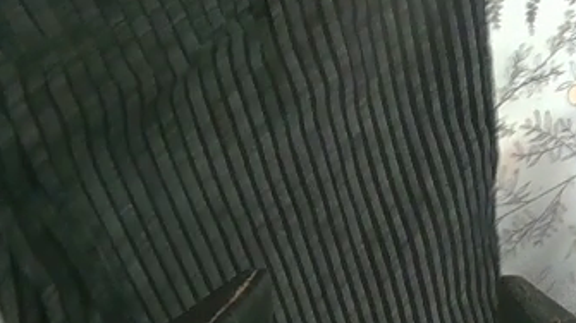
(1) how much to nudge the hand left or right for the fabric at 193,93
Report lengths in cm.
Solution: left 5.2 cm
(2) What forward advance puts the fingertips level with the fabric at 193,93? Report lengths in cm.
Solution: 5.8 cm
